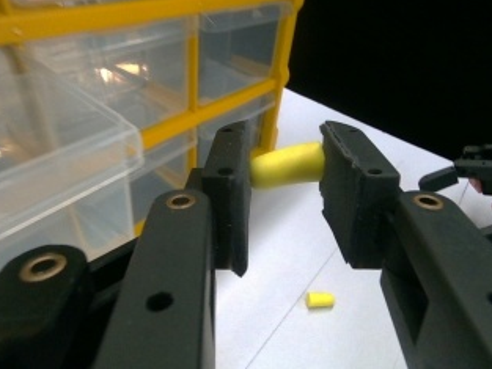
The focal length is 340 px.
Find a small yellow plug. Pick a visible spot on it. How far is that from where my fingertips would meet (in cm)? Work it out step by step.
Where the fingertips would meet: at (277, 166), depth ~ 10.8 cm
Small yellow plug: at (286, 167), depth ~ 9.9 cm
Forward = object depth - fingertip depth = 9.9 - 10.8 = -0.9 cm
Right of the fingertips ~ 0.2 cm
Down from the fingertips ~ 0.1 cm
Distance = sqrt(forward**2 + right**2 + down**2) = sqrt((-0.9)**2 + 0.2**2 + 0.1**2) = 0.9 cm
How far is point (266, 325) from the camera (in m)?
0.28
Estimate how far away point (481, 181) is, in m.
0.35
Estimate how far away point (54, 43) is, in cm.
18.0
